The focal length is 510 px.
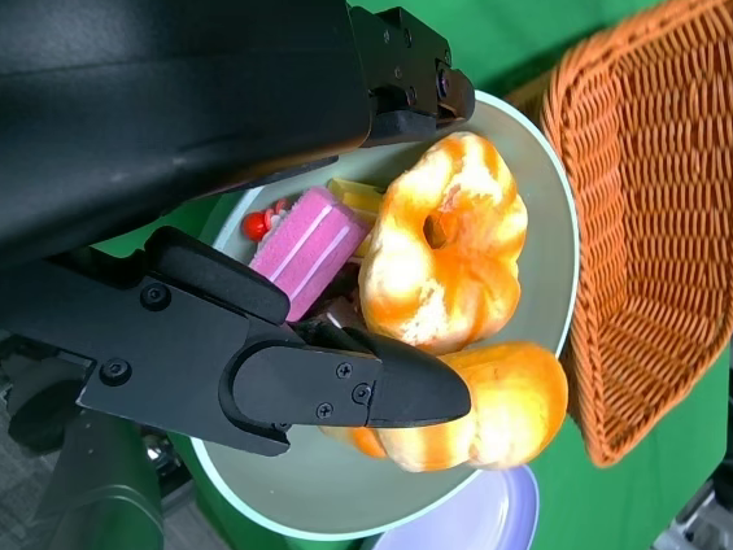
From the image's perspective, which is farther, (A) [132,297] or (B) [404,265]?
(B) [404,265]

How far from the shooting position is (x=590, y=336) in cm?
29.5

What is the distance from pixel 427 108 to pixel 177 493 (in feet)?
3.343

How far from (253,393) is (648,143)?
38.2cm

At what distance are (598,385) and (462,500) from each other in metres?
0.159

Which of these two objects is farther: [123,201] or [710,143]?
[710,143]

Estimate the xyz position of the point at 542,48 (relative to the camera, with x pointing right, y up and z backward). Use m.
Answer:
(0.116, 0.148, -0.328)

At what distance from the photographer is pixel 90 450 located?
49.8 cm

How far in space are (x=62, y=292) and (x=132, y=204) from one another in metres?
0.026

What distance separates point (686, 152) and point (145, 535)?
523 millimetres

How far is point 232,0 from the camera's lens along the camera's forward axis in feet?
0.223

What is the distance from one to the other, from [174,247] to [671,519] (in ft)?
2.777

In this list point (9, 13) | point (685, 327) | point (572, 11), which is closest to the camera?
point (9, 13)

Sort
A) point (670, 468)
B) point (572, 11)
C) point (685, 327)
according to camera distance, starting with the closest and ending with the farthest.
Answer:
point (572, 11) < point (685, 327) < point (670, 468)

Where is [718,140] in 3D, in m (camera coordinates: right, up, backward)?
(0.244, 0.093, -0.341)

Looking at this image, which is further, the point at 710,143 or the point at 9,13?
the point at 710,143

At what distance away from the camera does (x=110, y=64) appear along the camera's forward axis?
5.7cm

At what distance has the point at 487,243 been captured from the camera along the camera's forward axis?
7.31 inches

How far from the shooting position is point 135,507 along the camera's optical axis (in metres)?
0.435

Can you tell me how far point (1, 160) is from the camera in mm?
53

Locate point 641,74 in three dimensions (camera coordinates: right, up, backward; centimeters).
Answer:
(19.3, 14.1, -34.8)

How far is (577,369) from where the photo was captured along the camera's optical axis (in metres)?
0.303

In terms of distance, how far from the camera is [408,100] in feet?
0.392
